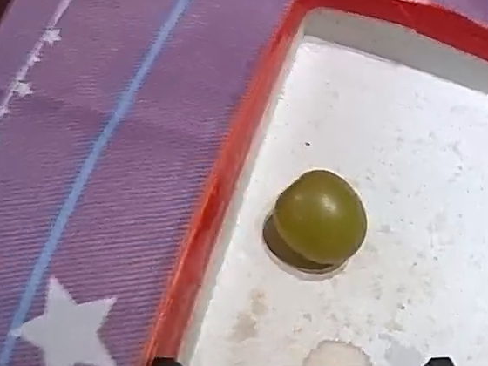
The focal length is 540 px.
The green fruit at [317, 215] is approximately 3 centimeters in width.
